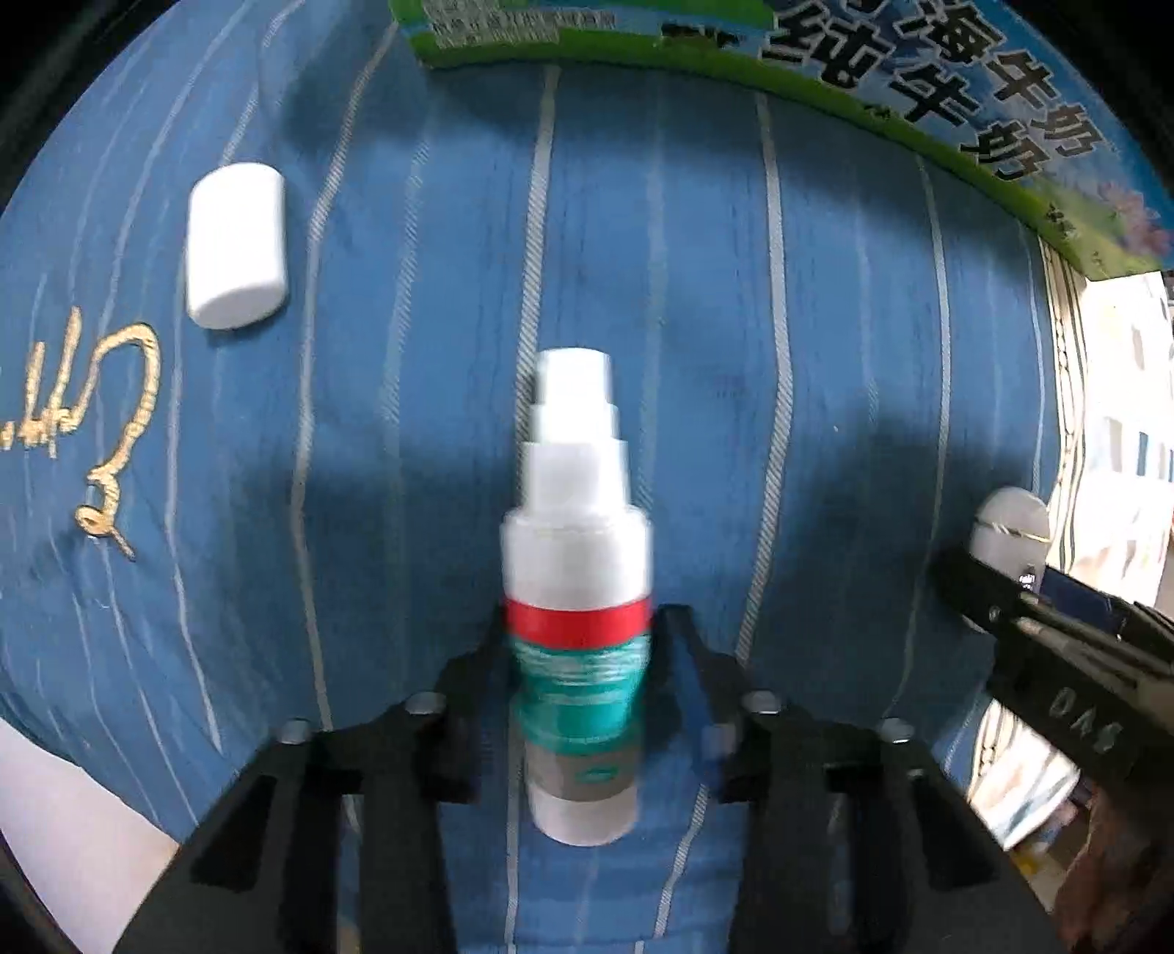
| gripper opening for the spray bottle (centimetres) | 3.1 |
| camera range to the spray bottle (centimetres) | 8.6 |
